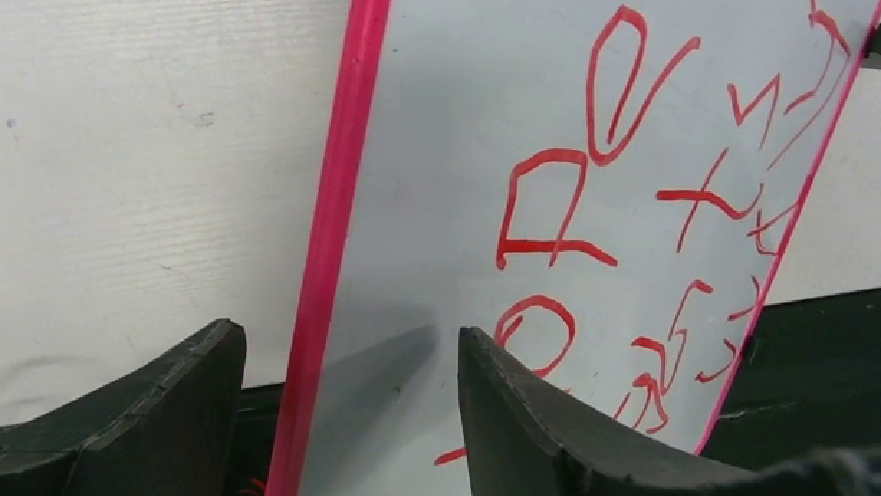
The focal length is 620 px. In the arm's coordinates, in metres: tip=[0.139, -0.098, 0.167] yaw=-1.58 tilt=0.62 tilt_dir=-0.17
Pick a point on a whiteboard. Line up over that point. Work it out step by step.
Whiteboard: at (614, 53)
Going straight down, the gripper lands at: (346, 336)
Offset right in the image ≈ 0.072 m
Offset up in the image ≈ 0.067 m
Image right, in the arm's axes = (cos(yaw), sin(yaw)) = (cos(-1.58), sin(-1.58)) = (-0.009, -1.000)
Image up, in the arm's axes = (-sin(yaw), cos(yaw)) = (1.000, -0.009)
Move = offset right × image right + offset up × image up = 0.072 × (-0.009, -1.000) + 0.067 × (1.000, -0.009) = (0.066, -0.073) m
Goal = tip + move = (0.139, -0.098) + (0.066, -0.073) = (0.205, -0.171) m
Distance to move = √(0.066² + (-0.073)²) = 0.098 m
Lined up to begin with (within 0.02 m)? 0.098 ≥ 0.02, so no
